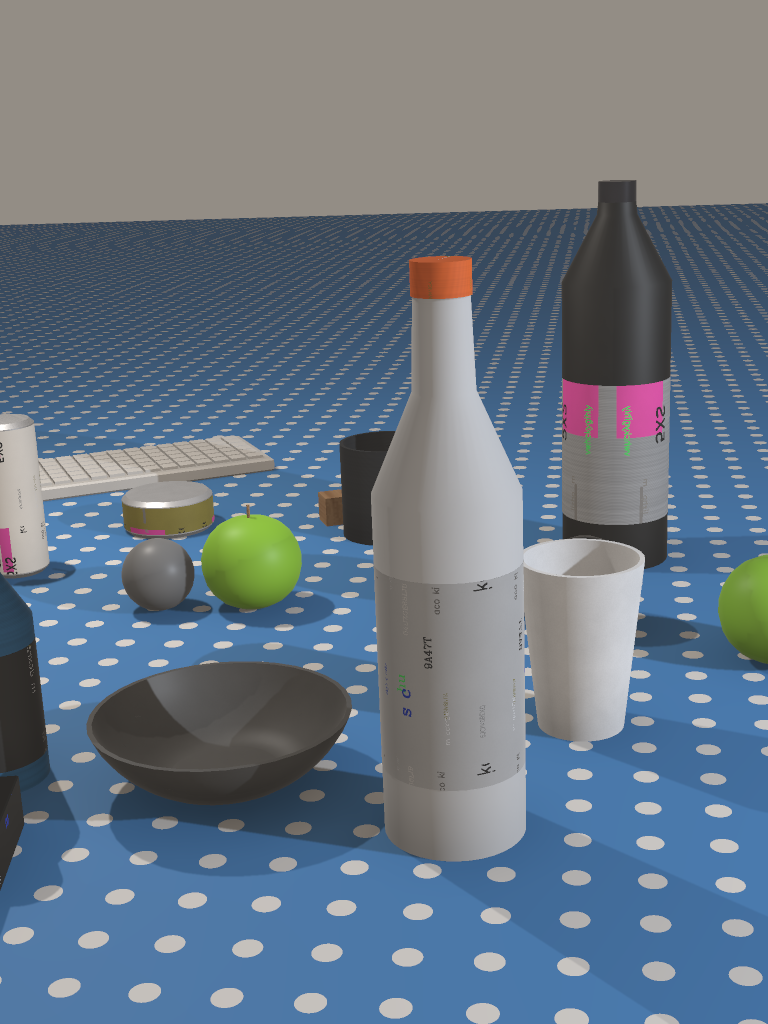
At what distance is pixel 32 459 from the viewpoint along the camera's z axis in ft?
3.822

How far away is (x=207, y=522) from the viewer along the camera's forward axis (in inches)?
50.88

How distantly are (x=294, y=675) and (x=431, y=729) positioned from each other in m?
0.185

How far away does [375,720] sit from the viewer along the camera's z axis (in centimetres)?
87.5

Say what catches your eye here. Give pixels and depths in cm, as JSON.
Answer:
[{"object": "cube", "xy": [330, 507], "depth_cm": 129.0}, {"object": "keyboard", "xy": [149, 466], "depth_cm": 147.6}]

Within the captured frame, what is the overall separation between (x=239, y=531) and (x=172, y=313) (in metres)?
1.806

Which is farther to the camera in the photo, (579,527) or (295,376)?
(295,376)

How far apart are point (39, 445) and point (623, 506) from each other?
0.826 meters

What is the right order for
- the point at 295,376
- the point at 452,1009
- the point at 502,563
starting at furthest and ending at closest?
the point at 295,376 > the point at 502,563 > the point at 452,1009

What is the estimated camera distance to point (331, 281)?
3217 millimetres

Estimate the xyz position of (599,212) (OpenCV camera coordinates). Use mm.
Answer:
(171, -237, 1094)

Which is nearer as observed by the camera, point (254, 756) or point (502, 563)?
point (502, 563)

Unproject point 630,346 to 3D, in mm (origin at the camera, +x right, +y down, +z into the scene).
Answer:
(194, -130, 1085)

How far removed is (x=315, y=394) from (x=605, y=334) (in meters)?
0.870

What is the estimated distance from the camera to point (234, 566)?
104.5 cm

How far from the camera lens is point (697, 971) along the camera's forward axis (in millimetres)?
610

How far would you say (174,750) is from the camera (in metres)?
0.832

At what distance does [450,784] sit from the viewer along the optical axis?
695 millimetres
